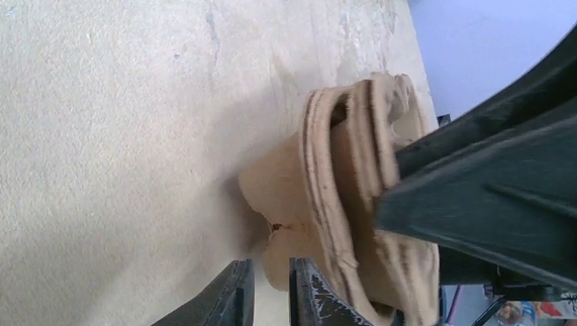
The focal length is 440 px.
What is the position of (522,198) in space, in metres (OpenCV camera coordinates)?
(0.075, 0.011, 0.136)

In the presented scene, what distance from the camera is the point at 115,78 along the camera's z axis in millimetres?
174

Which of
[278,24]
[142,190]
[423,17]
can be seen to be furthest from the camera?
[423,17]

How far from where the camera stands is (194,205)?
7.82 inches

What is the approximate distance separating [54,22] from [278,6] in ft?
0.546

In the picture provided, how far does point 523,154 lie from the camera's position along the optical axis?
0.133 metres

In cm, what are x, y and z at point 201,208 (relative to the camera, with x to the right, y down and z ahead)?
(-4.0, 2.1, 20.2)

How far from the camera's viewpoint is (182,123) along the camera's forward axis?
20.1 centimetres

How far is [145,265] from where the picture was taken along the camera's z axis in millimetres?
170

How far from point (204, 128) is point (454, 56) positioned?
51.5 cm

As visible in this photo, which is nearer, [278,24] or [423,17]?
[278,24]

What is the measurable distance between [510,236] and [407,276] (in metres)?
0.037

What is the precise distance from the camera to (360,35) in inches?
16.47

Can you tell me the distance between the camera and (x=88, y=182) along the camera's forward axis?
0.156 meters

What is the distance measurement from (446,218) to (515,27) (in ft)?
1.768

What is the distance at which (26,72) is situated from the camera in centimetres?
14.5

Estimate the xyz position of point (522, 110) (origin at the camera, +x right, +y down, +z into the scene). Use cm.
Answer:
(8.2, -1.8, 15.1)

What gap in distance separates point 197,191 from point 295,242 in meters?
0.052

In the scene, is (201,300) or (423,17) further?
(423,17)

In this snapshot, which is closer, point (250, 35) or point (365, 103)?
point (365, 103)

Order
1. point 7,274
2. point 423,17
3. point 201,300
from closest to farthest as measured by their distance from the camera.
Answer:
point 201,300, point 7,274, point 423,17

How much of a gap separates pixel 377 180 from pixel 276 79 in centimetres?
14.6

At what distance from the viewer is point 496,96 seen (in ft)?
0.517
